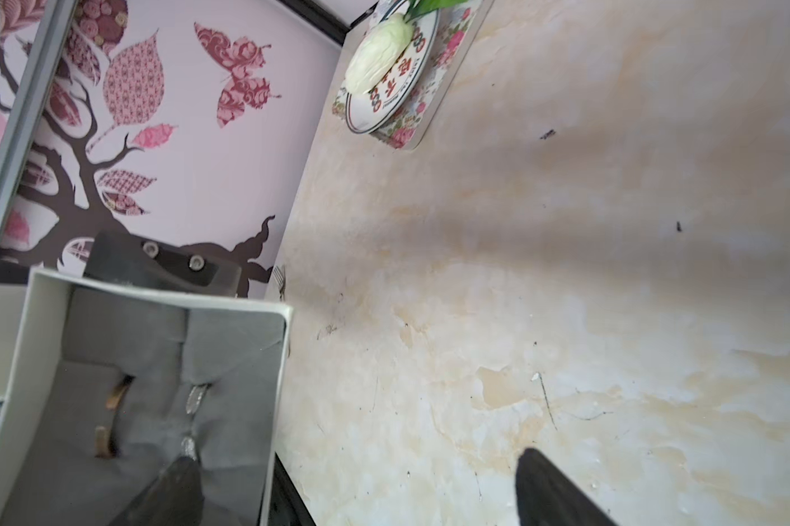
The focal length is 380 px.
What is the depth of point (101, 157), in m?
0.649
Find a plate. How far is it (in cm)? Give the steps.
Location: (370, 109)
Edge pixels: (348, 126), (434, 36)
Apparent size = √((434 - 348)² + (126 - 36)²) = 124 px
Real size ≈ 16.9 cm
Distance from the camera = focal length × real size / apparent size = 380 × 16.9 / 124 = 51.8 cm
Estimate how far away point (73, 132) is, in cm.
62.6
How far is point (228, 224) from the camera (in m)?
0.768
